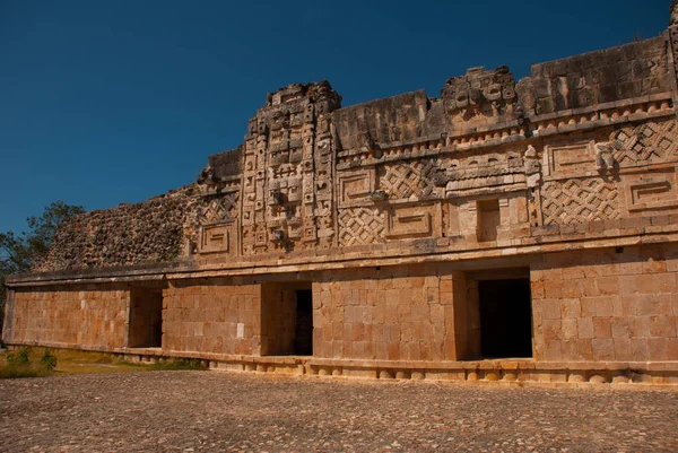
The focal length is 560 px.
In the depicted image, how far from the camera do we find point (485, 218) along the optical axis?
8.69m

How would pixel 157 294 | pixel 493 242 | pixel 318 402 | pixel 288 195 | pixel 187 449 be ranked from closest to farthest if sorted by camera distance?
pixel 187 449
pixel 318 402
pixel 493 242
pixel 288 195
pixel 157 294

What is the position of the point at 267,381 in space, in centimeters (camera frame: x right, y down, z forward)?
(-117, 253, 918)

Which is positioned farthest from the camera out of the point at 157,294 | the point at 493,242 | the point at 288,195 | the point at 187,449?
the point at 157,294

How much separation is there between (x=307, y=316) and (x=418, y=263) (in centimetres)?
405

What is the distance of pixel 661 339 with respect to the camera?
703cm

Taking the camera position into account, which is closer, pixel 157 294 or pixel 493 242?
pixel 493 242

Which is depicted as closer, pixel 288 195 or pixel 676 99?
pixel 676 99

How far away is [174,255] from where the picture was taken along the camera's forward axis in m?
12.9

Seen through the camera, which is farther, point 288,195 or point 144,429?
point 288,195

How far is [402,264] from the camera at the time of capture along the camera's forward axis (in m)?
8.91

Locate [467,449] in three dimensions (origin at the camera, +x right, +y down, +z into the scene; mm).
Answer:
(1010, 1752, 4414)

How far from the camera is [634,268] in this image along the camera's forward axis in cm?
729

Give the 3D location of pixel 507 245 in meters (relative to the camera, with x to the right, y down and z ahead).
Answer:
(2.43, 0.28, 8.07)

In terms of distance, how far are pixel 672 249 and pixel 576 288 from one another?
1.25 meters

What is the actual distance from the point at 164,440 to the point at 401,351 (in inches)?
178

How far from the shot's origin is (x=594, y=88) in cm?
798

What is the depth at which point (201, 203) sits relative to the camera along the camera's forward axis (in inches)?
473

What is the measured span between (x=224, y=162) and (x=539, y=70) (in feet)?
21.1

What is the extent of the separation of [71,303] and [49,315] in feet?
3.64

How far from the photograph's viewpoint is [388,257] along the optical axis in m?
9.01

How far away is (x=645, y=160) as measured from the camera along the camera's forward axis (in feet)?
24.7

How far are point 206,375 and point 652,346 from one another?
7045 mm
